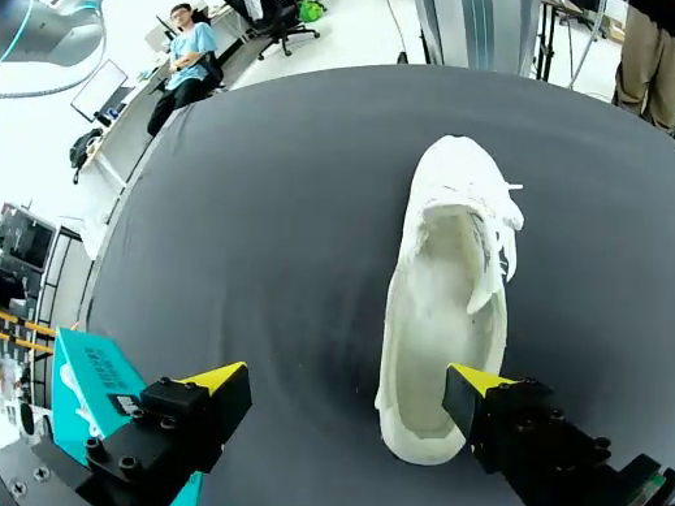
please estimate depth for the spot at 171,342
~13.5 in
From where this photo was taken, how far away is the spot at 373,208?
~12.0 in
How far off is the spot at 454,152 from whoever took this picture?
~8.9 in
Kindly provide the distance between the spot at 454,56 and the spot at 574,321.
~29.0 in
